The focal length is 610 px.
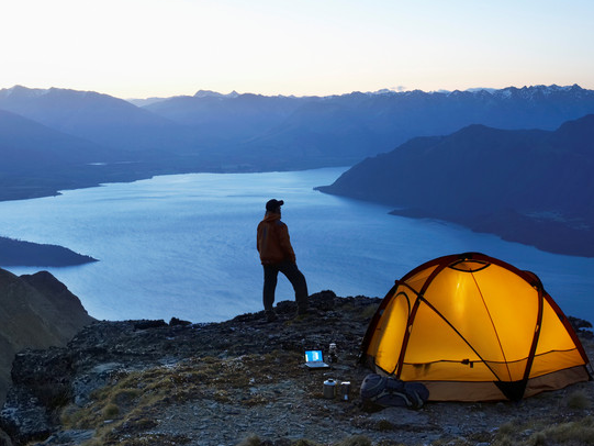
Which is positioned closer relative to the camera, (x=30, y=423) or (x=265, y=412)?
(x=265, y=412)

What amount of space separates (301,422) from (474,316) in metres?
3.11

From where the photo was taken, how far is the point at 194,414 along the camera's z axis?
8.24m

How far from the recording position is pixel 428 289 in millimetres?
9536

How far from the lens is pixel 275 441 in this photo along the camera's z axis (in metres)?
7.36

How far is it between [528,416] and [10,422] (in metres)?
8.36

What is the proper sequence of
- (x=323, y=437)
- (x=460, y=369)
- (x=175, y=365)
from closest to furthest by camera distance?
(x=323, y=437), (x=460, y=369), (x=175, y=365)

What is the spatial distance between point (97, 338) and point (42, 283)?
52.9m

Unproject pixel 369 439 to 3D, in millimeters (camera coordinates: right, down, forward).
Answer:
(796, 2381, 6734)

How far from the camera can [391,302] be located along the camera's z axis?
10.3 m

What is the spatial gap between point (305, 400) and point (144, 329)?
739 cm

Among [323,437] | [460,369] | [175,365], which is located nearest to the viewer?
[323,437]

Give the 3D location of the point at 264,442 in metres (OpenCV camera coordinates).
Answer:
(-0.39, 2.60, 7.29)

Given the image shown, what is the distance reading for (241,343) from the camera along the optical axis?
40.2ft

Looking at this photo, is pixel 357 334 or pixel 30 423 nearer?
pixel 30 423

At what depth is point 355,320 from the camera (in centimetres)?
1348

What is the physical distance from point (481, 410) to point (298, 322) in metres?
5.46

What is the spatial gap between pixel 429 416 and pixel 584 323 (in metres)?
7.10

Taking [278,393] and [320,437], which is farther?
[278,393]

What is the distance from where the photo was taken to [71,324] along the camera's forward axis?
58.2m

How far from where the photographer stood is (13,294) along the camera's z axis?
5193 cm

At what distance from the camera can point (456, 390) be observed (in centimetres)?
882

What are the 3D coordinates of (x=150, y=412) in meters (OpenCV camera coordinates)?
(-1.97, 2.56, 8.27)
